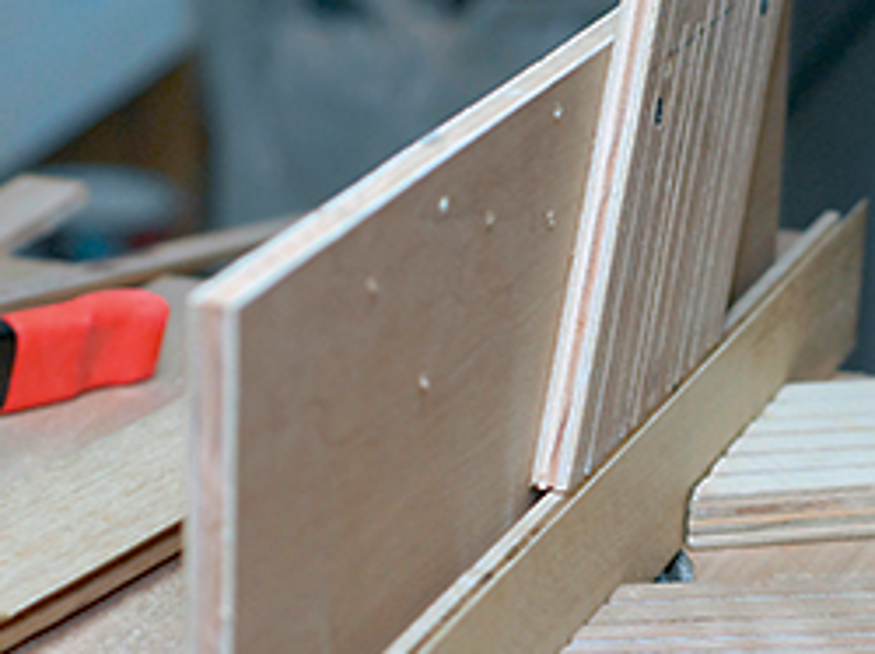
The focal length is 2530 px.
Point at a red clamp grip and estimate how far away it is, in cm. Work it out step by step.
Pixel: (85, 347)
Opposite edges: (12, 375), (166, 313)
Size in pixels = √((166 − 12)² + (375 − 313)²) = 166 px
Real size ≈ 6.5 cm
Depth = focal length × real size / size in pixels = 2530 × 6.5 / 166 = 99.1 cm
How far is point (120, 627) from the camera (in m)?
0.781
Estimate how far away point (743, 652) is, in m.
0.784
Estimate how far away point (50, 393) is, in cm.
98.6
